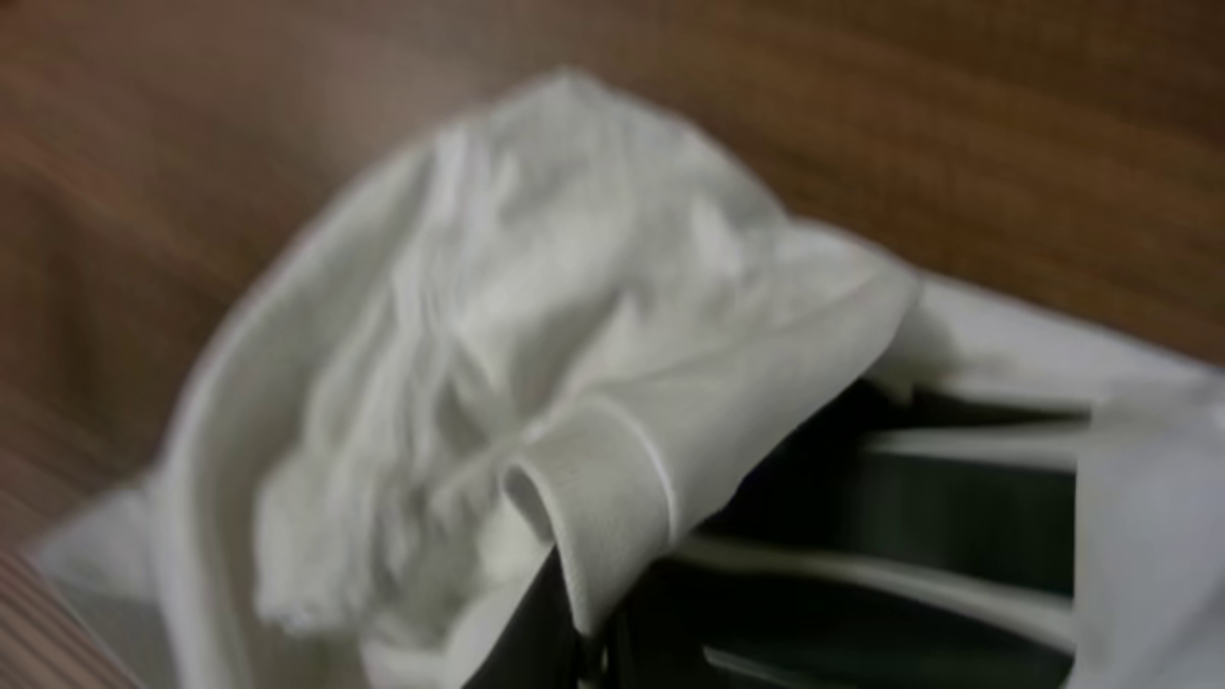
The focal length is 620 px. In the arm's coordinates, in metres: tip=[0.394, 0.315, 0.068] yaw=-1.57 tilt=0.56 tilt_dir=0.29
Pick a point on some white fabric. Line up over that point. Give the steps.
White fabric: pixel (980, 343)
Where the gripper would land: (656, 499)
Error right in the picture ~ 0.081 m
Error up in the picture ~ 0.041 m
Picture right, in the arm's axes = (cos(yaw), sin(yaw)) = (cos(-1.57), sin(-1.57)) = (0.001, -1.000)
Picture up, in the arm's axes = (-sin(yaw), cos(yaw)) = (1.000, 0.001)
Move = error right * picture right + error up * picture up = 0.081 * (0.001, -1.000) + 0.041 * (1.000, 0.001) = (0.041, -0.081) m
Target = tip + move = (0.394, 0.315) + (0.041, -0.081) = (0.435, 0.234) m
Length of the move = sqrt(0.041**2 + (-0.081)**2) = 0.091 m
Lined up to begin with (within 0.02 m)? 0.091 >= 0.02, so no
